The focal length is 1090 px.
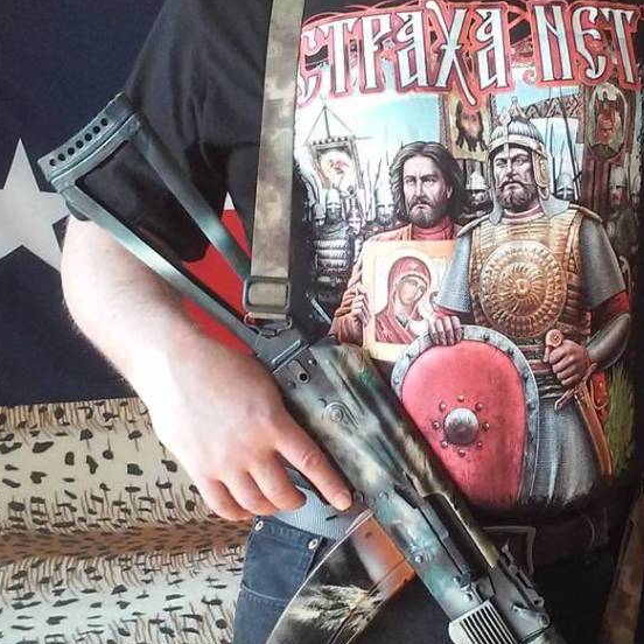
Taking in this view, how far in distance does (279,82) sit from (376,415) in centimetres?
22

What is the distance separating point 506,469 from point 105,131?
0.34 m

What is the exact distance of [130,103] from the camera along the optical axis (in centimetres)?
72

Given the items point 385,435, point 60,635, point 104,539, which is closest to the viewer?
point 385,435

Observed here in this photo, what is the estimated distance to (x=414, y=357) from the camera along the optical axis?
2.24ft

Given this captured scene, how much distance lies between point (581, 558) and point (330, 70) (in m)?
0.36

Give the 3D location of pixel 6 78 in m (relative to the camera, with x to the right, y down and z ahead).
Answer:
(-0.64, -0.50, 2.26)

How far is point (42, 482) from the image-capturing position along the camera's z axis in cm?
221

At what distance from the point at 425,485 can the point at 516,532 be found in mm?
68

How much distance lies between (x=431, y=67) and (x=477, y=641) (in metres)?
0.35

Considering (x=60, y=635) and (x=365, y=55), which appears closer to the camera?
(x=365, y=55)

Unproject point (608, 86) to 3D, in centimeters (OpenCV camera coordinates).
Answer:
(18, -15, 69)

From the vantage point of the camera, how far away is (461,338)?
0.68 meters

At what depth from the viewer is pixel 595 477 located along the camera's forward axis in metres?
0.69

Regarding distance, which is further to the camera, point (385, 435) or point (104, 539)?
point (104, 539)

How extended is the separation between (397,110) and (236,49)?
12cm

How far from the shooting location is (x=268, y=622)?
27.9 inches

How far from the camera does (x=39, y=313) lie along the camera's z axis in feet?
7.64

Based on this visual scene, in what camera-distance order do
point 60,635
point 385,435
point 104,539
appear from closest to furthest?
point 385,435 → point 60,635 → point 104,539

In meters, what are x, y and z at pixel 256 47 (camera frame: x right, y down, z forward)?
(-0.04, -0.18, 0.71)

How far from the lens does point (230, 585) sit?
187 cm

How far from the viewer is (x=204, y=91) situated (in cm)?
72
